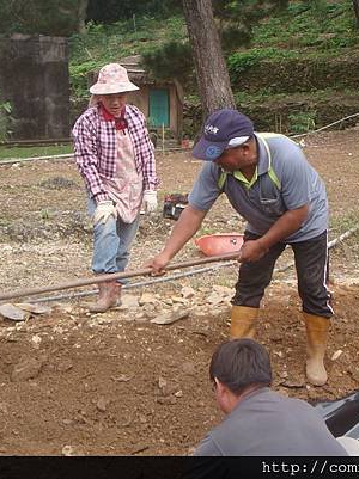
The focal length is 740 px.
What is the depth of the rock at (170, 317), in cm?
445.3
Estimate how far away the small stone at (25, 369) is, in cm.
370.8
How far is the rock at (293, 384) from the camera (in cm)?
387.7
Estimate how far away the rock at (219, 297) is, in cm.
509.0
